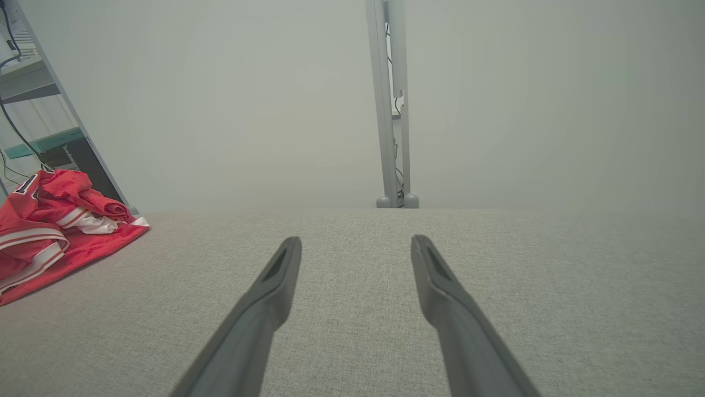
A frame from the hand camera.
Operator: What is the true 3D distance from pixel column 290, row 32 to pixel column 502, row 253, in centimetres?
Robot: The distance is about 62.9 centimetres.
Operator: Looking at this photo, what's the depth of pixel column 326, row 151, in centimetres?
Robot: Pixel column 326, row 151 sits about 71.8 centimetres away.
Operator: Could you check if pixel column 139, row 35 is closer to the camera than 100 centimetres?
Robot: Yes.
